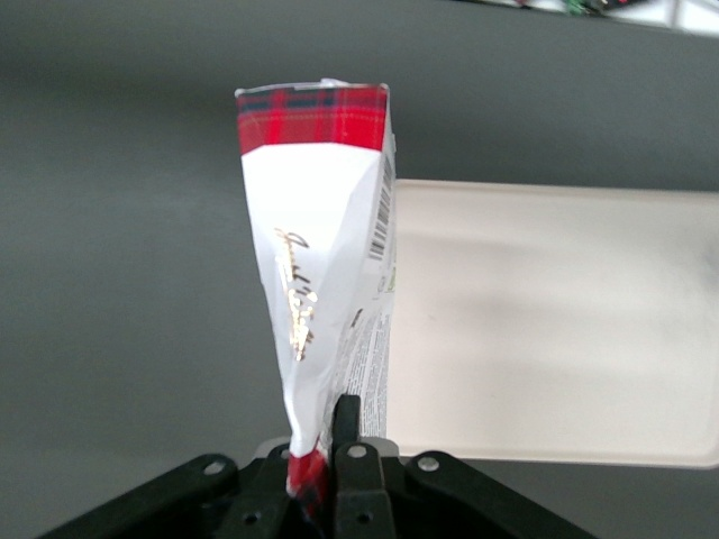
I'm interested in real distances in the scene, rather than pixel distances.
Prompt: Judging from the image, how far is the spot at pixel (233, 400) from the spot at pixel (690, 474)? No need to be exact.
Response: Approx. 47 cm.

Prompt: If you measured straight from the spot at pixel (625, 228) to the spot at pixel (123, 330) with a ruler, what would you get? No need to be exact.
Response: Approx. 50 cm.

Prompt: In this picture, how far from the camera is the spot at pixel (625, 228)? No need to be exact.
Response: Approx. 41 cm.

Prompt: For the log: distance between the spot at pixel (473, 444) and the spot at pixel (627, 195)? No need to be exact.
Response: Approx. 28 cm.

